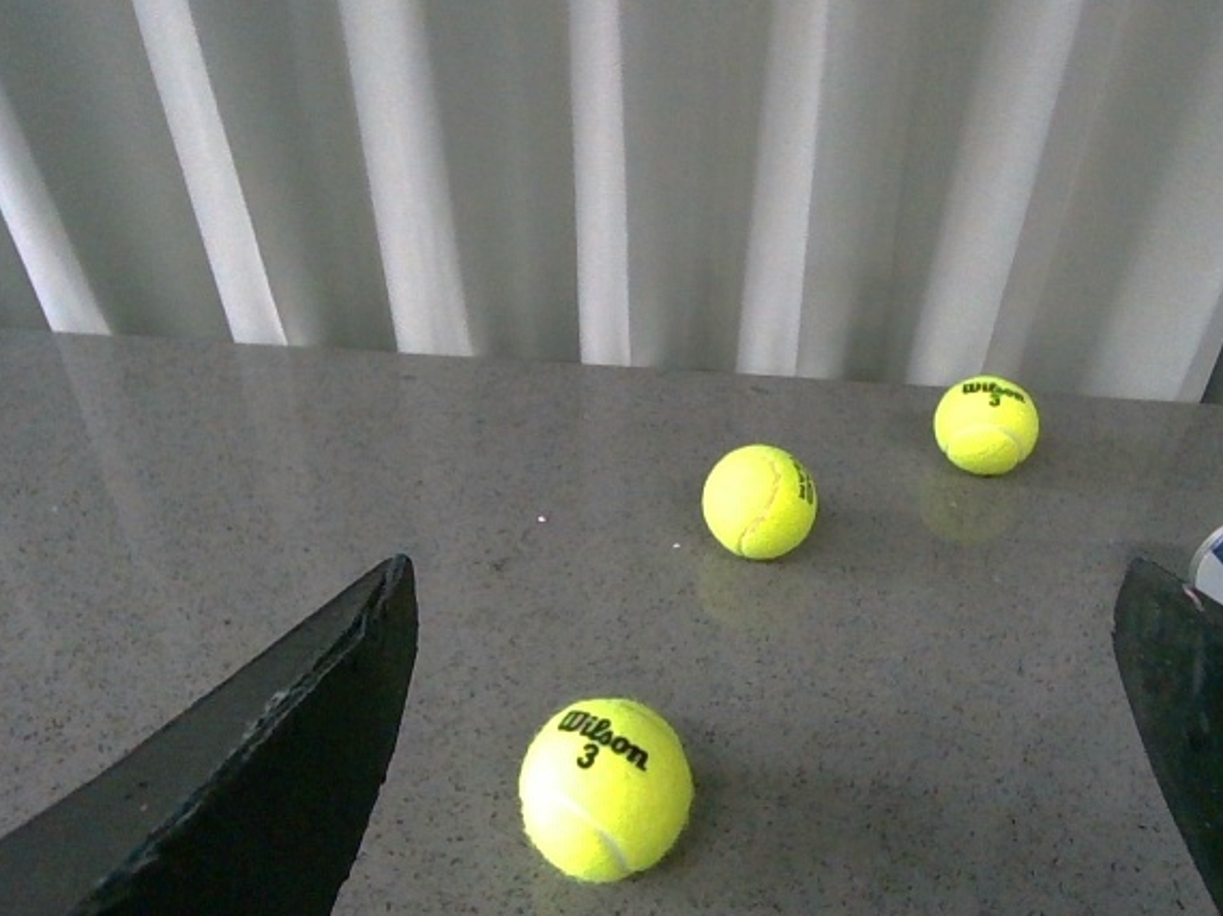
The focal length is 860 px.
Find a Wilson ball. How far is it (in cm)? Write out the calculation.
Pixel: (606, 790)
Edges: (518, 790), (694, 790)
Apparent size = 694 - 518 = 176 px
True size ≈ 6.8 cm
Depth = focal length * true size / apparent size = 860 * 6.8 / 176 = 33.2 cm
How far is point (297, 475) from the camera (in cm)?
56.2
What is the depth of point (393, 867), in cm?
33.9
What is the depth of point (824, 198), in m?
0.62
